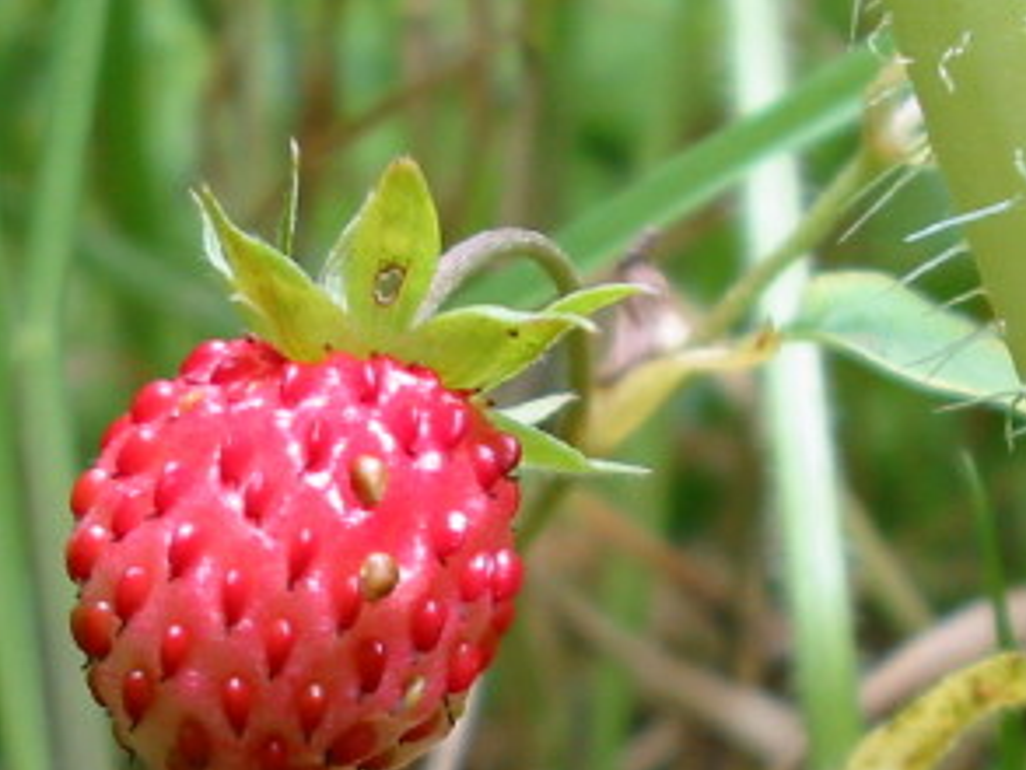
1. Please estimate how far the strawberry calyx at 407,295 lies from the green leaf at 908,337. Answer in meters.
0.019 metres
